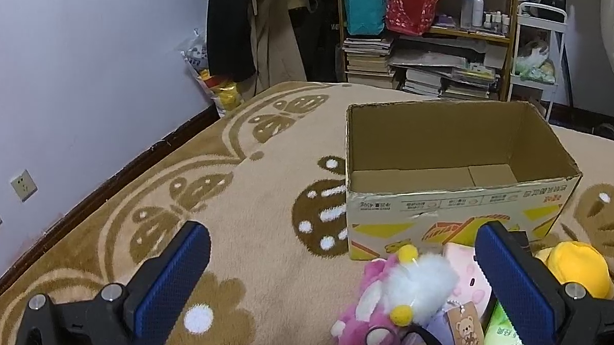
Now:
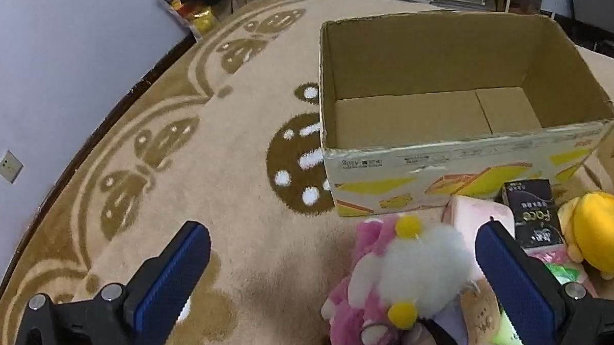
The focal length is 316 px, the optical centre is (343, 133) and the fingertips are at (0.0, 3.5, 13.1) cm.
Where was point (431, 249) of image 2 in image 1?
[425, 268]
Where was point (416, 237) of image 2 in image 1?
[413, 261]
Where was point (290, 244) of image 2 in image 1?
[307, 279]
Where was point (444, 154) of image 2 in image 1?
[436, 202]
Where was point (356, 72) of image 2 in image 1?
[372, 148]
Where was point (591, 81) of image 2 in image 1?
[561, 150]
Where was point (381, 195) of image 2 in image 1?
[387, 239]
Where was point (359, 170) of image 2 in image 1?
[372, 212]
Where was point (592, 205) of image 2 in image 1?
[564, 251]
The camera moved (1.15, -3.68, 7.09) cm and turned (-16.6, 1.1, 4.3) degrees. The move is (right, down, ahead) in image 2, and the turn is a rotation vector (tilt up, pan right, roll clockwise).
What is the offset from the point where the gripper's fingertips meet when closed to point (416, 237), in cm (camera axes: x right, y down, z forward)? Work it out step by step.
Same point in image 1: (413, 261)
Lens distortion: small
With the camera's turn undone = (413, 261) rotated by (16.6, -1.1, -4.3) degrees = (408, 158)
Shift in y = 158 - 237 = -79 px
Pixels from centre = 158 - 133 = 25 px
Depth = (focal length * move down - pixels from centre * move ahead) / shift = (316 * (-3.68) - 25 * 7.09) / (-79) = (-1162.88 - 177.25) / (-79) = -1340.13 / (-79) = 17.0 cm
Right of the camera ~ 4.2 cm
Down from the camera ~ 6.0 cm
From the fingertips = (right, down, depth) - fingertips = (4.2, 6.0, 17.0) - (0.0, 3.5, 13.1) = (4.2, 2.5, 3.9) cm
If I closed now, would that point be between the fingertips? no
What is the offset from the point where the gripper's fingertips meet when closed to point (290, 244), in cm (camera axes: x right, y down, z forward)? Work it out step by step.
Same point in image 1: (307, 279)
Lens distortion: too large to triangulate
Depth ~ 26.5 cm
Right of the camera ~ -4.7 cm
Down from the camera ~ 9.9 cm
From the fingertips = (right, down, depth) - fingertips = (-4.7, 9.9, 26.5) - (0.0, 3.5, 13.1) = (-4.7, 6.4, 13.4) cm
If I closed now, would that point be between the fingertips? no
